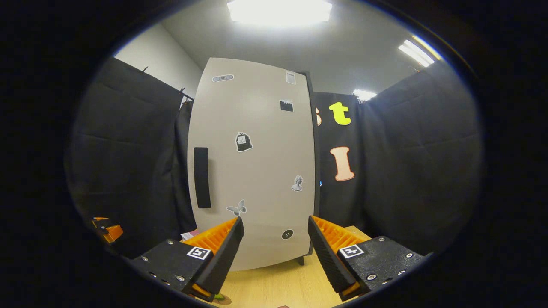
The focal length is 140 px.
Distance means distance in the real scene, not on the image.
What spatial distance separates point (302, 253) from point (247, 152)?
44.5 centimetres

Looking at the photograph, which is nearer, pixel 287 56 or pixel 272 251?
pixel 272 251

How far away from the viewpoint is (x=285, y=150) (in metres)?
0.357

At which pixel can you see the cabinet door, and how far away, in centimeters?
(252,171), 31.9 centimeters

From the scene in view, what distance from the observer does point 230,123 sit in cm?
29.5

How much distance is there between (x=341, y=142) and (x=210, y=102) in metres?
1.029

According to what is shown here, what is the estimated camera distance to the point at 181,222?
712mm

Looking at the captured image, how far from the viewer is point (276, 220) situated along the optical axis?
339 millimetres

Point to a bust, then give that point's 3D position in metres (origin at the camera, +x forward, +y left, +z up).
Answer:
[297,183], at (0.368, -0.062, -0.082)

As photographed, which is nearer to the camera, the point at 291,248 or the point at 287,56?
the point at 291,248

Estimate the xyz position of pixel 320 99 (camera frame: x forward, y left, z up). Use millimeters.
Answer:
(1127, -425, 614)

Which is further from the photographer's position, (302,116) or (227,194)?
(302,116)

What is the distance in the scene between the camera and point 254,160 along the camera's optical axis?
32.1 cm

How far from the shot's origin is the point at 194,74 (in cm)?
177.7

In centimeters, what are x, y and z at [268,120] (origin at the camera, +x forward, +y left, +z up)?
(33.8, 1.6, 10.5)

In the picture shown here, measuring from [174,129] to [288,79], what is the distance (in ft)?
3.149

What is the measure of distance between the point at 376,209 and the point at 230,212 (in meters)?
1.043

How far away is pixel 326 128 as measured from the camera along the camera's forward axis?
1.056 metres

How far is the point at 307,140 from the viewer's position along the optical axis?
1.268ft
